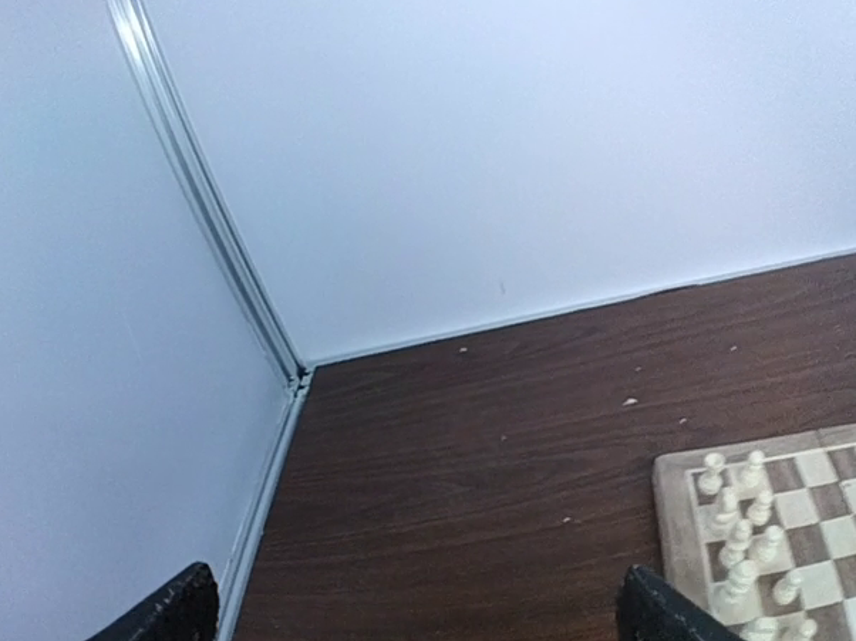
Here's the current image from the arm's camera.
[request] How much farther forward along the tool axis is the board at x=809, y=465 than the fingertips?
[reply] Approximately 14.7 cm.
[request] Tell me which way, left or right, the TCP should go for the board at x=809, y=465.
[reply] I'm going with right.
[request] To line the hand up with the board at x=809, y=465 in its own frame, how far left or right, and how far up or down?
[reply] Go 29.3 cm to the right and 10.1 cm down.
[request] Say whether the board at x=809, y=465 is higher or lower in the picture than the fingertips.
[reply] In the picture, the board at x=809, y=465 appears higher than the fingertips.
